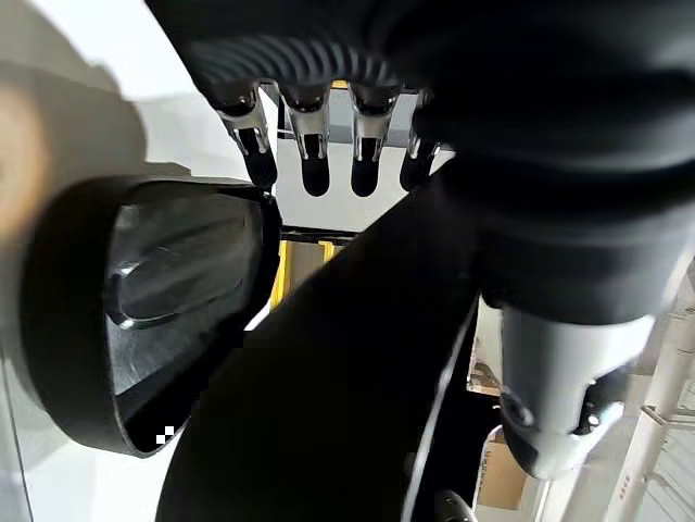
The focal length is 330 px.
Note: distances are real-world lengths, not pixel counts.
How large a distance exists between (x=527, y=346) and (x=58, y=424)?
176mm

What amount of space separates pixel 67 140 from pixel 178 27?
88 millimetres

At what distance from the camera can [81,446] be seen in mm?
148

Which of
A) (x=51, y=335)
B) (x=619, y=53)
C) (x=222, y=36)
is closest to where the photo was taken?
(x=619, y=53)

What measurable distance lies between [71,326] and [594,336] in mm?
161

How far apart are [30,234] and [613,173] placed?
165mm

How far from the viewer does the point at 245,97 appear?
0.102m

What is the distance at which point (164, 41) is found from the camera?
0.166 metres

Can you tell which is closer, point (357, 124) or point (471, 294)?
point (471, 294)

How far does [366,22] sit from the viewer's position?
57 mm

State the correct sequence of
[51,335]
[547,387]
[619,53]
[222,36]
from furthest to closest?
1. [51,335]
2. [547,387]
3. [222,36]
4. [619,53]

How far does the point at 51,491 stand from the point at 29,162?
0.132m

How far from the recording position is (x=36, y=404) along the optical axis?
4.85 inches

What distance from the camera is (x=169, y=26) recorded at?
0.214 ft

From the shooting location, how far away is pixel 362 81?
0.252 feet

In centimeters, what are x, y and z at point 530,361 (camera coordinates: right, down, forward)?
(4.5, 2.4, 8.6)

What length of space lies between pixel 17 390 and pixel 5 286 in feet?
0.127

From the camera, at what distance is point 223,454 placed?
0.073 m

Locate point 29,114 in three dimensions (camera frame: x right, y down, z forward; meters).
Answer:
(-0.103, -0.049, 0.101)

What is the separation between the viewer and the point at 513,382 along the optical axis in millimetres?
96

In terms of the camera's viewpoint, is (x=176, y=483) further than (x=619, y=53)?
Yes

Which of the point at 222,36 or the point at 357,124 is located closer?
the point at 222,36

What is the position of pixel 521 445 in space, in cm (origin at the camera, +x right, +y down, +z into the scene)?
(5.5, 5.8, 11.0)
